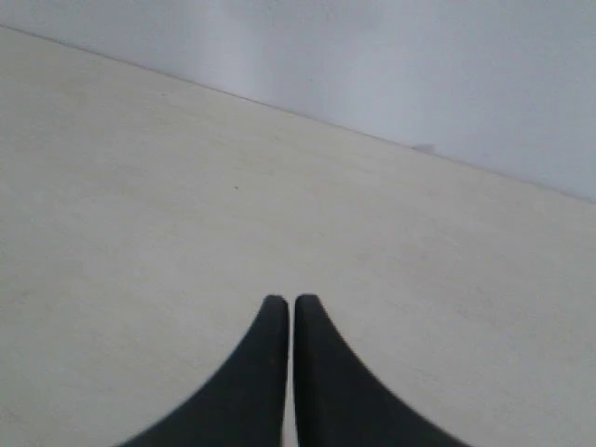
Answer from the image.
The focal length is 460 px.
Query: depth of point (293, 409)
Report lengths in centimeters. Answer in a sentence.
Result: In this image, the depth of point (293, 409) is roughly 10.3 cm.
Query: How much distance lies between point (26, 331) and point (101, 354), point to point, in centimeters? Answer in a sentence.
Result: A string stretched from point (26, 331) to point (101, 354) would measure 6.0 cm.
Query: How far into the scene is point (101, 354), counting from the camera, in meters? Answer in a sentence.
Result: The distance between the lens and point (101, 354) is 0.303 m.
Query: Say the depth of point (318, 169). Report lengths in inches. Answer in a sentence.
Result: Point (318, 169) sits 17.0 in from the camera.
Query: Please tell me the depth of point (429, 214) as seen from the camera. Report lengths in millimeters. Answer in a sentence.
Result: Measured from the camera, point (429, 214) is 380 mm away.
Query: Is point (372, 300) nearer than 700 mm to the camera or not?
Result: yep
